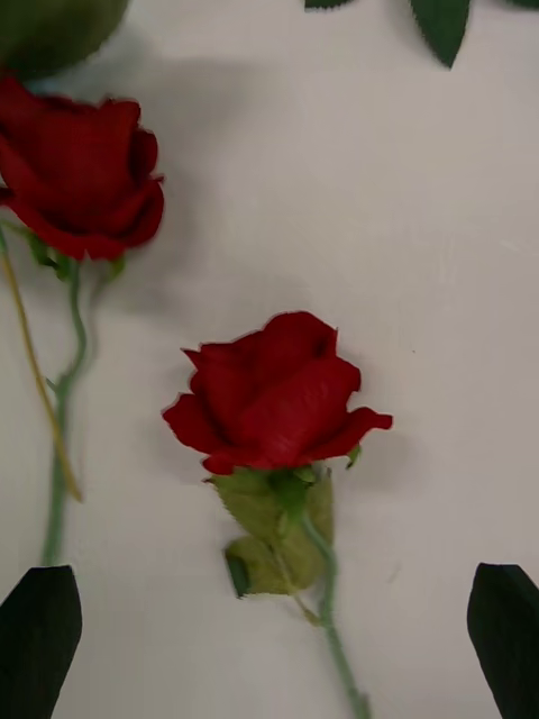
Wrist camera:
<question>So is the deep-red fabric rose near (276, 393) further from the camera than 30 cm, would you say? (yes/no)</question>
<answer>No.</answer>
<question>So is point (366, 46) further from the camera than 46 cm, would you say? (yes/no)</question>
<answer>No.</answer>
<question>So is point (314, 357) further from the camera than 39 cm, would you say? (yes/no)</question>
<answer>No.</answer>
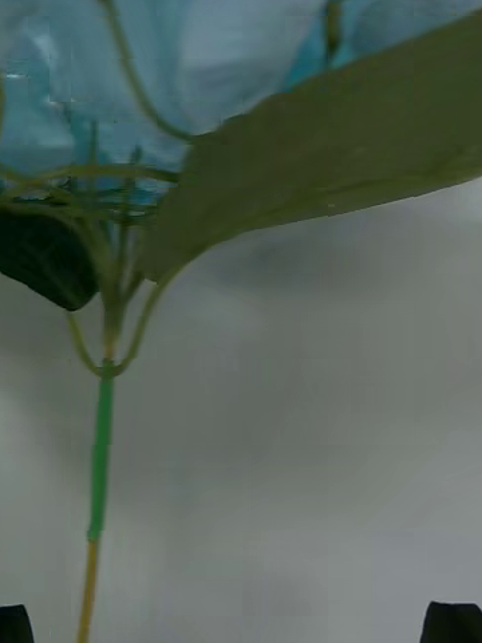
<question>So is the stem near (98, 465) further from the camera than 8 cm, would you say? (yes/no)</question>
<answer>Yes.</answer>
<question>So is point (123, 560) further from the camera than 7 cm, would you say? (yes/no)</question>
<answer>Yes.</answer>
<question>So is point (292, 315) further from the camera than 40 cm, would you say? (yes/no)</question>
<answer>No.</answer>
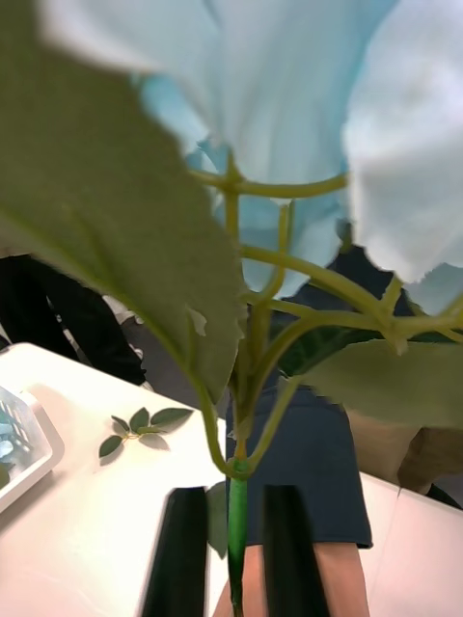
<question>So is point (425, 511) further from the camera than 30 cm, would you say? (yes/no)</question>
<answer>Yes.</answer>
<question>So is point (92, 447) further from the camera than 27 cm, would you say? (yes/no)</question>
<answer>Yes.</answer>
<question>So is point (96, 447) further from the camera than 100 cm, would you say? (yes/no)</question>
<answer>No.</answer>
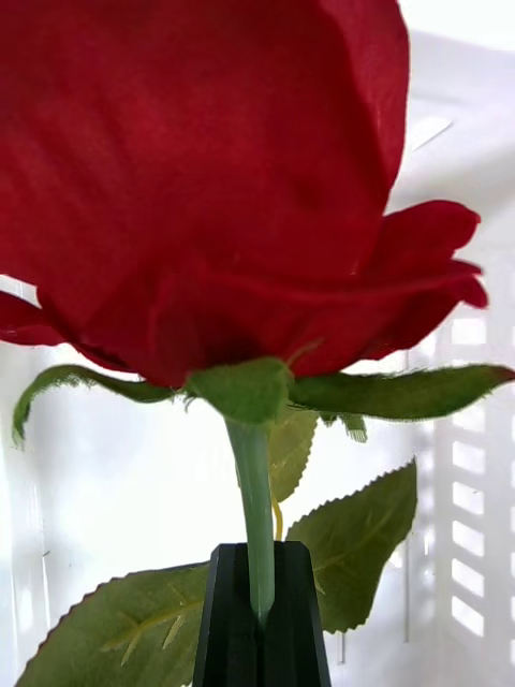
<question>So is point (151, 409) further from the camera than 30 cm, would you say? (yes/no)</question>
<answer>No.</answer>
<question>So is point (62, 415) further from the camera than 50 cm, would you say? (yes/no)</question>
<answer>No.</answer>
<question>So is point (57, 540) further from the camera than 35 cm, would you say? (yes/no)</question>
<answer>No.</answer>
